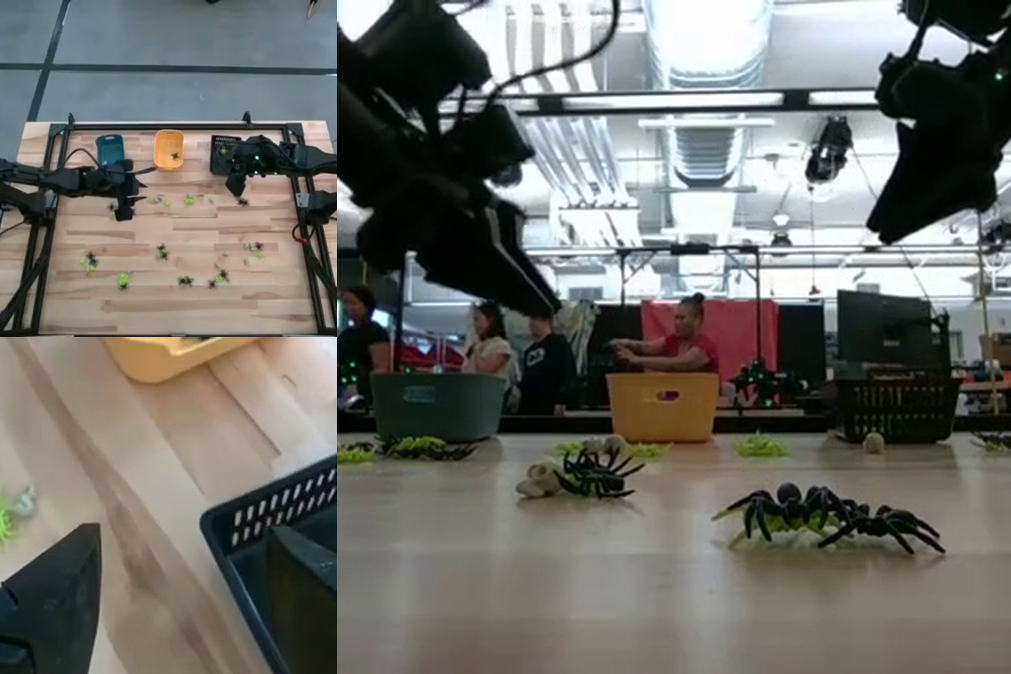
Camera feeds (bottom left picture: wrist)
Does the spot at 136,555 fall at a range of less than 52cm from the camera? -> Yes.
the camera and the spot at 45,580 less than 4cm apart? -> No.
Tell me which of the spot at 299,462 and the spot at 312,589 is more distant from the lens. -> The spot at 299,462 is deeper.
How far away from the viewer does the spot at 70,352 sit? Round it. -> The camera is 33cm from the spot at 70,352.
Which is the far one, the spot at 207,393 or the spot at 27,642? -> The spot at 207,393 is farther.
